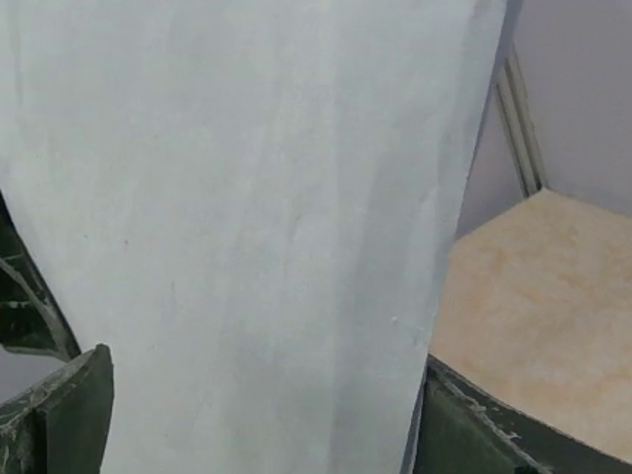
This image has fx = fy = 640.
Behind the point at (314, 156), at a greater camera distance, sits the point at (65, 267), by 8.7 cm.
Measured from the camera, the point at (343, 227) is 12.8 cm away.
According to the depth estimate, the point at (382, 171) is 12.1 cm from the camera.
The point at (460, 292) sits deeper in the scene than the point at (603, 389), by 22.5 cm.
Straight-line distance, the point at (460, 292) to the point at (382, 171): 77.5 cm.
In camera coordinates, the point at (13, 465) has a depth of 8.6 cm.
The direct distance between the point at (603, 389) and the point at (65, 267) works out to 58.4 cm.
